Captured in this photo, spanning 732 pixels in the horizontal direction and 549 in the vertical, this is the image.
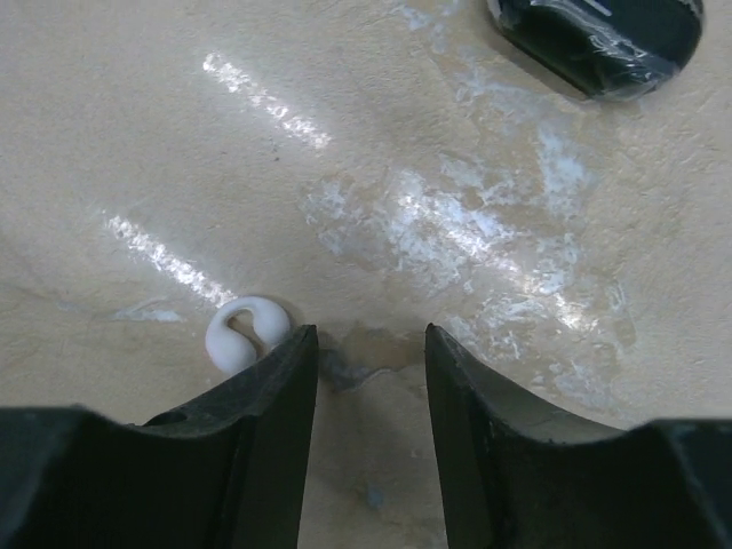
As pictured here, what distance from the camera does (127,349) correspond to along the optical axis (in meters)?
0.15

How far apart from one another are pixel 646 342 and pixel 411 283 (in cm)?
8.4

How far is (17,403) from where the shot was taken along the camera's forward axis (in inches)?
6.17

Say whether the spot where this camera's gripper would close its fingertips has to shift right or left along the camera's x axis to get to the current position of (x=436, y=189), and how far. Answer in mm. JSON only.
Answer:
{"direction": "right", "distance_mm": 22}

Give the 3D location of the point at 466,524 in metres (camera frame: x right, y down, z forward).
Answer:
(0.017, 0.046, 0.085)

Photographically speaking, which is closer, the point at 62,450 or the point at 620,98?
the point at 62,450

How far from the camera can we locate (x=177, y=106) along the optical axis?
5.91 inches

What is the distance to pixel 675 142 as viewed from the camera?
150 millimetres

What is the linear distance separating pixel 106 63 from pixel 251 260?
0.08 meters

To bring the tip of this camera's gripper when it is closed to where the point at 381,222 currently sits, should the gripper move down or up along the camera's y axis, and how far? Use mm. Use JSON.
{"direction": "up", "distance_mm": 38}

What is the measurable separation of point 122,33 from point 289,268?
0.315ft

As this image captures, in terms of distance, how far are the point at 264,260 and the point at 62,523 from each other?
0.12 m

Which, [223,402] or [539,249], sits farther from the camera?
[539,249]

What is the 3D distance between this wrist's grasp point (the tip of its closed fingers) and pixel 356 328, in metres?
0.007

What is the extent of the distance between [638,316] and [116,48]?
0.654ft

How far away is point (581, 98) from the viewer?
0.15m

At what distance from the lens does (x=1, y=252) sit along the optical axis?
0.15 metres

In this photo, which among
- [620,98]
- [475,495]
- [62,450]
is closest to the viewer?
[62,450]

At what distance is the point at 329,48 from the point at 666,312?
0.14 metres

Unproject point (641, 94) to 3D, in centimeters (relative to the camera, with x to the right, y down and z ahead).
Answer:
(8.1, -5.7, 13.6)

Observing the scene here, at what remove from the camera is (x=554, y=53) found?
0.14 metres

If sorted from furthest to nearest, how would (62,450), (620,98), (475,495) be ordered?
(620,98)
(475,495)
(62,450)

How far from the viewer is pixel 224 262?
15.3 cm

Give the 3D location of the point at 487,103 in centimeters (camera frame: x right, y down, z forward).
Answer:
(3.8, -6.0, 15.0)

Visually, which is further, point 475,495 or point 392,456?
point 392,456

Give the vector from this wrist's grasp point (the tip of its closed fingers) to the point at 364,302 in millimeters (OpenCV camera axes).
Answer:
(-2, -11, 5)

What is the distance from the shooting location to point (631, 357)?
155 mm
